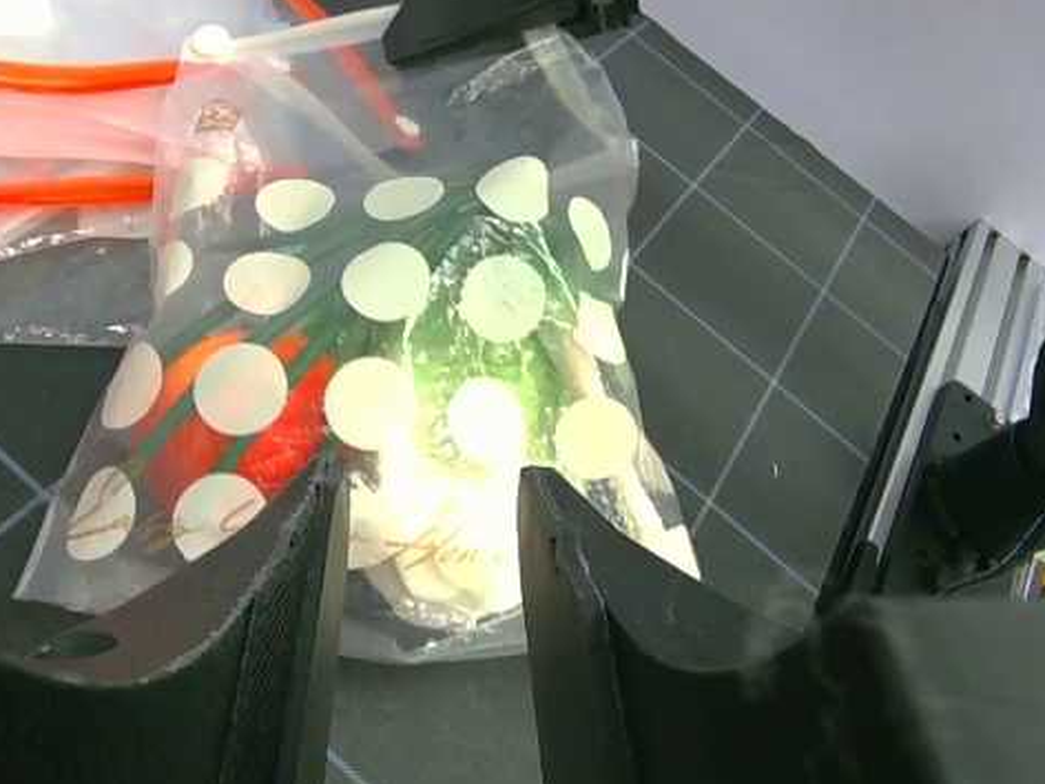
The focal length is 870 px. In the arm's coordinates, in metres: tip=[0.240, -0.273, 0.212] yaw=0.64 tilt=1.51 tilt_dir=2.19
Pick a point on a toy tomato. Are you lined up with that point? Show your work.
Toy tomato: pixel (295, 437)
Spot straight below the gripper: (251, 744)
Offset right in the picture ≈ -0.009 m (measured parallel to the ground, though from here the point appears right of the landing spot)
Offset up in the picture ≈ 0.069 m
Picture right, in the arm's axes = (cos(yaw), sin(yaw)) = (cos(0.64), sin(0.64)) = (0.802, 0.597)
Picture up, in the arm's axes = (-sin(yaw), cos(yaw)) = (-0.597, 0.802)
Move = offset right * picture right + offset up * picture up = -0.009 * (0.802, 0.597) + 0.069 * (-0.597, 0.802) = (-0.048, 0.050) m
New position = tip + move = (0.240, -0.273) + (-0.048, 0.050) = (0.192, -0.223) m
Length of the move = sqrt((-0.048)^2 + 0.050^2) = 0.069 m
Lined up (within 0.02 m)? 0.069 >= 0.02, so no
